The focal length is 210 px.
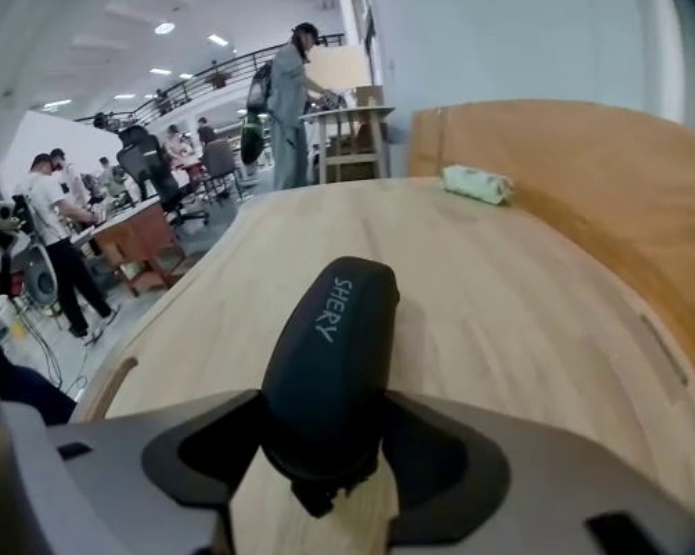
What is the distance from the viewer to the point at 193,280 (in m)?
0.267

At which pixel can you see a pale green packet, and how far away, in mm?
(475,183), 429 mm

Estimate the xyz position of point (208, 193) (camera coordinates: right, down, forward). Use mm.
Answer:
(-1861, -1187, 2382)

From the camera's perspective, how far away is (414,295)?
21.5cm

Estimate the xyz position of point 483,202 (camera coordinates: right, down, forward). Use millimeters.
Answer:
(315, -172, 435)

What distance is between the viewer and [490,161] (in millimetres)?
531

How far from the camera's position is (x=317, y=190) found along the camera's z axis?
1.917ft

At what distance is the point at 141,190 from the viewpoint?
1.290m

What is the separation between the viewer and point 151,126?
3.575 meters

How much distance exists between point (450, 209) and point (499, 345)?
12.51 inches

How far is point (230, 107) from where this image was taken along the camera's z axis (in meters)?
4.061

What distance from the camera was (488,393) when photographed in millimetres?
128

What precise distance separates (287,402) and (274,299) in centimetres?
15.3

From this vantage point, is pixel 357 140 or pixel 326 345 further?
pixel 357 140

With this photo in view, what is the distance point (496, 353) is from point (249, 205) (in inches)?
24.69

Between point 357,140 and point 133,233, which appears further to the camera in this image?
point 357,140

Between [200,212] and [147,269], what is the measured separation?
846mm

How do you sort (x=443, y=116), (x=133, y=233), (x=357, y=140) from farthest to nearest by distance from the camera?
(x=357, y=140)
(x=133, y=233)
(x=443, y=116)
